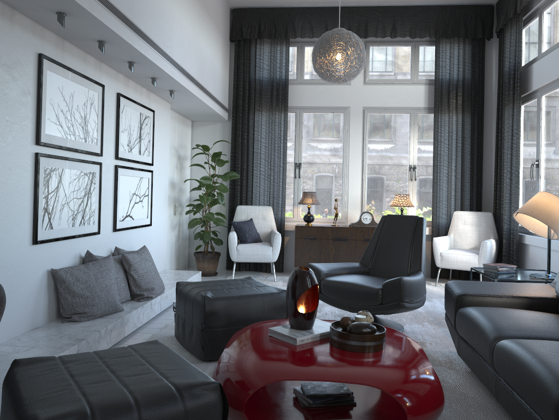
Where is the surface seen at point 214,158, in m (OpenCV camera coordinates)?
(-0.75, -0.37, 5.60)

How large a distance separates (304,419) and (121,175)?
99.8 inches

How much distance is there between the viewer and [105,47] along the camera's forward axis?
3173mm

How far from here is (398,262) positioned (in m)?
3.69

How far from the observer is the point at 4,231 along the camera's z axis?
2495 mm

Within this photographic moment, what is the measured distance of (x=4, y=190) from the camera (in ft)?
8.18

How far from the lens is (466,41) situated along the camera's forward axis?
583 cm

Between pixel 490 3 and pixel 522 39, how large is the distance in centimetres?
72

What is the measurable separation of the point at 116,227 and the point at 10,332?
1.32m

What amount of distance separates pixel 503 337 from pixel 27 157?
8.53ft

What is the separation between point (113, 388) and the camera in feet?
4.60

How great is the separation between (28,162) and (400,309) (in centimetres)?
238

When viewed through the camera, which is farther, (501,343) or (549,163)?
(549,163)

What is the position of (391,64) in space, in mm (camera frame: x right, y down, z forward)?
(1394, -1575, 6042)

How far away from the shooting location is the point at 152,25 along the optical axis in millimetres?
3458

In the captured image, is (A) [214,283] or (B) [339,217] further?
(B) [339,217]

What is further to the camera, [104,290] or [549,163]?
[549,163]

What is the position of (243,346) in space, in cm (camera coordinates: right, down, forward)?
(-15, 67, 209)

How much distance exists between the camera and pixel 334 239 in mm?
5944

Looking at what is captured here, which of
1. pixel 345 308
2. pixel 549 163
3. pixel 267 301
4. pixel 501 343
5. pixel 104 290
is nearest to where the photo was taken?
pixel 501 343

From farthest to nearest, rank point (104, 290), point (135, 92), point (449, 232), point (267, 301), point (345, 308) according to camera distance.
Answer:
1. point (449, 232)
2. point (135, 92)
3. point (345, 308)
4. point (104, 290)
5. point (267, 301)

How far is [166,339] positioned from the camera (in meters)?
3.07

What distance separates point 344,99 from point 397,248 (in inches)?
111
